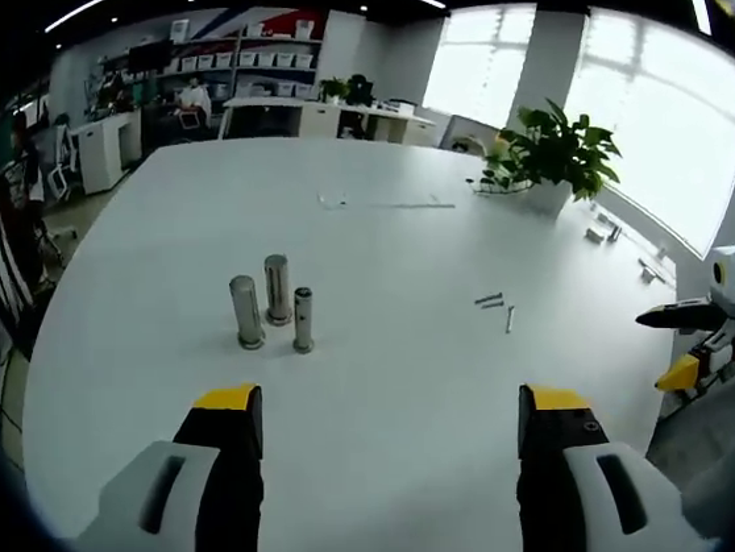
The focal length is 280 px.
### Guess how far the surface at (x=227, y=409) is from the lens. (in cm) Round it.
Roughly 8 centimeters from the viewpoint.

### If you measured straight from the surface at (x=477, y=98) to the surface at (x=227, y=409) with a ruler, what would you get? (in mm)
Best guess: 3751 millimeters.

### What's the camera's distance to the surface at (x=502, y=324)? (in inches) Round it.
It's about 12 inches away.

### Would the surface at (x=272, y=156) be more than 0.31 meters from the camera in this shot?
Yes.

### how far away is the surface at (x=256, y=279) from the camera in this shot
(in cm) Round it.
Roughly 29 centimeters from the viewpoint.

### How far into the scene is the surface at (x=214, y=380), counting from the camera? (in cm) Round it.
The camera is 19 centimeters from the surface at (x=214, y=380).

